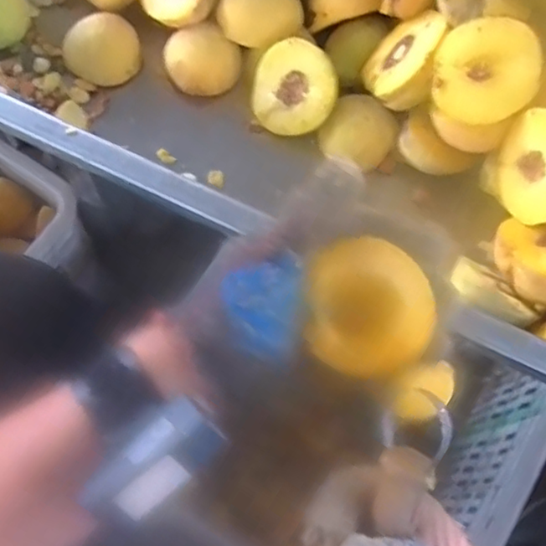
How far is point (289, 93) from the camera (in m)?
0.475
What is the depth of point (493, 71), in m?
0.398
